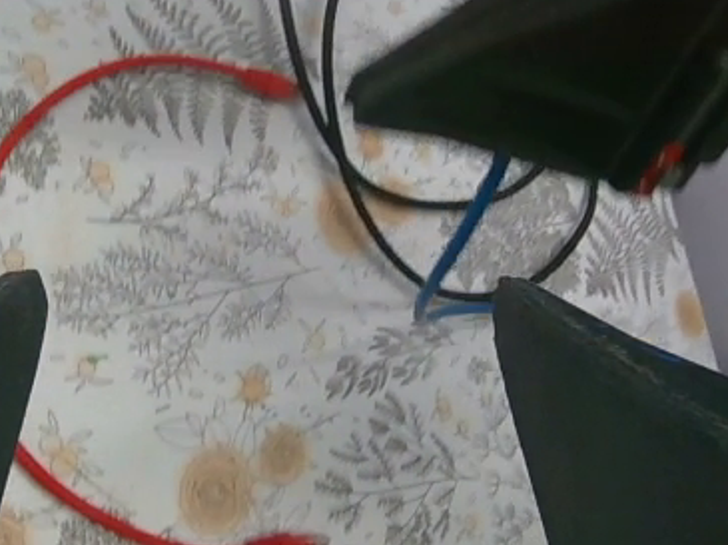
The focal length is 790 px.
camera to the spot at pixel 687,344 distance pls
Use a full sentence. Judging by eye, the spot at pixel 687,344 is 68 cm from the camera.
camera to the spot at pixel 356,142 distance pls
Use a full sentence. Judging by eye, the spot at pixel 356,142 is 48 cm from the camera.
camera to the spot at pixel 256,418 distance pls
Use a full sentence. Judging by eye, the spot at pixel 256,418 is 40 cm from the camera.
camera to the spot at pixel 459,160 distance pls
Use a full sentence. Judging by eye, the spot at pixel 459,160 is 54 cm from the camera.
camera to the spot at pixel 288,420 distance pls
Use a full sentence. Judging by eye, the spot at pixel 288,420 is 41 cm from the camera.
